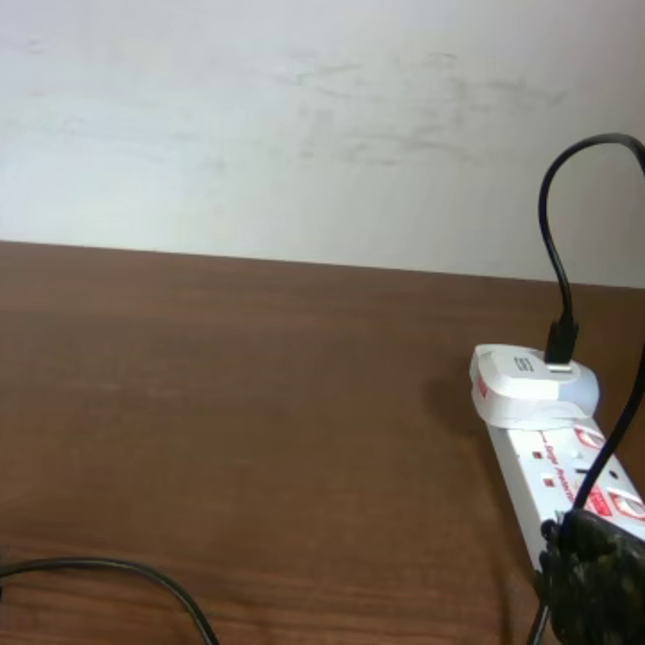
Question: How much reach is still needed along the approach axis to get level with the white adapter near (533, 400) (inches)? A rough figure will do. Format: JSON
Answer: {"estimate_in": 9}

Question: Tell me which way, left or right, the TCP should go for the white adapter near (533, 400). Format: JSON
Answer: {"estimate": "right"}

